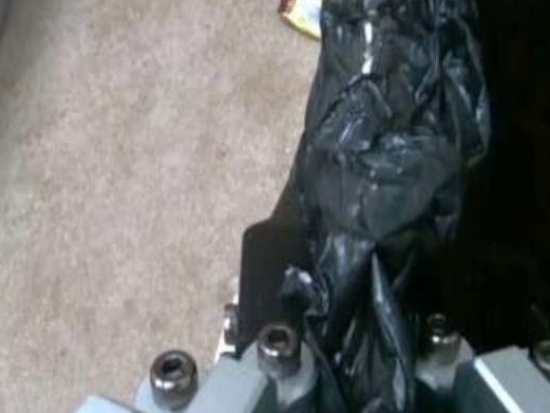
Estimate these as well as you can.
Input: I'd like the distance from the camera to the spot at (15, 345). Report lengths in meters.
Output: 0.519
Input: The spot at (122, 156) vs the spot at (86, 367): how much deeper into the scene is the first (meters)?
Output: 0.114
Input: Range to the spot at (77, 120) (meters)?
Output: 0.648
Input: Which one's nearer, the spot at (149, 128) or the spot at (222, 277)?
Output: spot at (222, 277)
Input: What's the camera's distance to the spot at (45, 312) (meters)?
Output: 0.531
